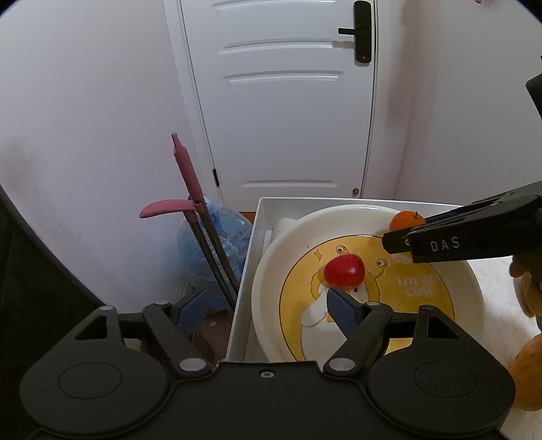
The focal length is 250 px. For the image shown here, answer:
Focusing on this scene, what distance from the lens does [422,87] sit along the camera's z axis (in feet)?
2.457

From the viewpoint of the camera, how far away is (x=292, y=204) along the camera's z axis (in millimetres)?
256

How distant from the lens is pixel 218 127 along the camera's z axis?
3.538 ft

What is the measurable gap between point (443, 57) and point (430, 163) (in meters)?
0.428

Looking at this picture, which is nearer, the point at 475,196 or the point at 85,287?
the point at 85,287

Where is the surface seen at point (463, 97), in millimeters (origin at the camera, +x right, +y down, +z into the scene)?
(587, -414, 505)

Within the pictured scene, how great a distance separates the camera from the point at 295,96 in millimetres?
945

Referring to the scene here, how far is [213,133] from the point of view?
1104 mm

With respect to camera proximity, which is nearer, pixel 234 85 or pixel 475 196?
pixel 475 196

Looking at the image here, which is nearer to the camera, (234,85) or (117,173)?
(117,173)

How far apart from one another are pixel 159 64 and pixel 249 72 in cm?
36.7

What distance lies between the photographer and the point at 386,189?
4.046ft

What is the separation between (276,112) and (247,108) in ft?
0.427

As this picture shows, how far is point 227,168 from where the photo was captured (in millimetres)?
1247

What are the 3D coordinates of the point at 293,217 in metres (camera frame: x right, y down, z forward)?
(0.026, -0.017, 0.262)

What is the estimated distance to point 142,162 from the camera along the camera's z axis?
741 mm

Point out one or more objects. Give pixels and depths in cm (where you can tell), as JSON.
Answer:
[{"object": "orange", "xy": [406, 220]}, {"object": "pink-handled mop", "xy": [190, 176], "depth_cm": 35.6}, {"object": "red tomato", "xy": [344, 270], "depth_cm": 20.0}, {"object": "white tray", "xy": [247, 267], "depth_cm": 19.6}, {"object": "white door", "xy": [288, 101], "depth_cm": 96.3}]

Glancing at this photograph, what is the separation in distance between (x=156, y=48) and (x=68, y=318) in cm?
92.1
